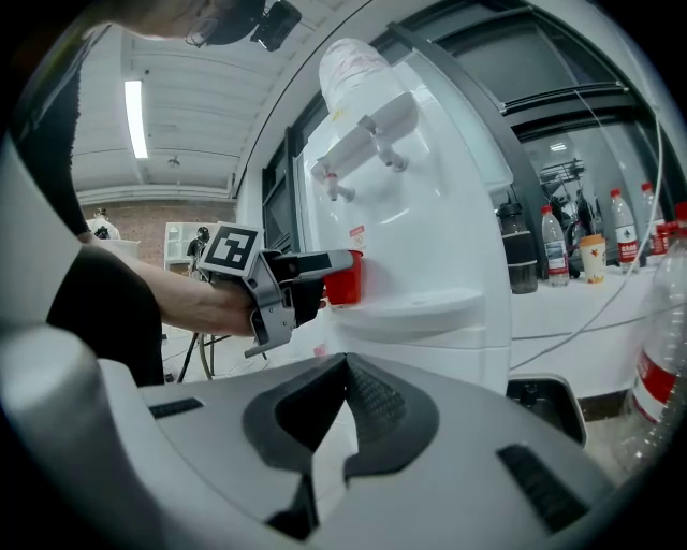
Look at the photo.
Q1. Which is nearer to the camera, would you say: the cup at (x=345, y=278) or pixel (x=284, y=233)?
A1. cup at (x=345, y=278)

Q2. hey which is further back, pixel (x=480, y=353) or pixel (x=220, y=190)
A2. pixel (x=220, y=190)

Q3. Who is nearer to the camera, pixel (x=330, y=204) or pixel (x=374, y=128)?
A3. pixel (x=374, y=128)

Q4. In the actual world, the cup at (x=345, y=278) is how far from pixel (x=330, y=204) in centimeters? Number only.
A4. 18.1

